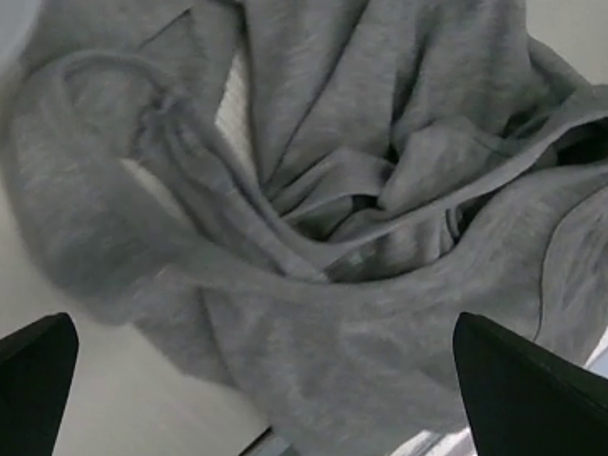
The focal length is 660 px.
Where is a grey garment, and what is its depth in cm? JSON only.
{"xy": [445, 174], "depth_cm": 25.8}
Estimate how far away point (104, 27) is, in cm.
26.9
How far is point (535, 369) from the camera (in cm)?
10.7
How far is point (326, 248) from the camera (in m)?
0.250
